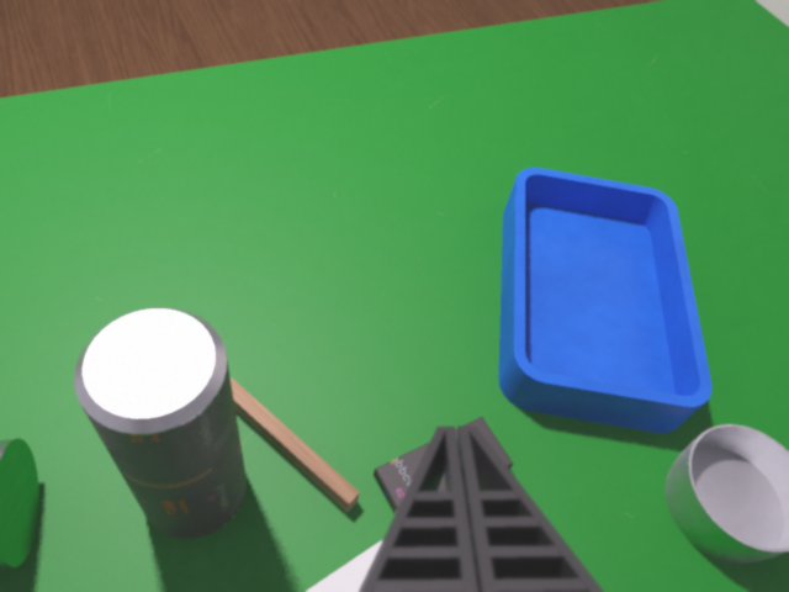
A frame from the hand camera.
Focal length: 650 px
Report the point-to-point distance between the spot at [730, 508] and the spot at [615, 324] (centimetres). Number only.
12.8
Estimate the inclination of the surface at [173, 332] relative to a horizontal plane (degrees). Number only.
0
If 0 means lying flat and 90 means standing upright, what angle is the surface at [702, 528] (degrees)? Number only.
87
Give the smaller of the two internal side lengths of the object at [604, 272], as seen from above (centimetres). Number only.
10.4
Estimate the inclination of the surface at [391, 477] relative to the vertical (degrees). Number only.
90
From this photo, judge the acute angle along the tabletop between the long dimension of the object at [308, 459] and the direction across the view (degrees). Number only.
40
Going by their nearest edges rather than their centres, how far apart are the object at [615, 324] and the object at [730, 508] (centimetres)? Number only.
1.3
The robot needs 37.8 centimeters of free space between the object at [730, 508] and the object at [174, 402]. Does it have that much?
no
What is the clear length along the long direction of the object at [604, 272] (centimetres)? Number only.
16.5
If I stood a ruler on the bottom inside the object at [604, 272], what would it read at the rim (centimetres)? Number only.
2.9
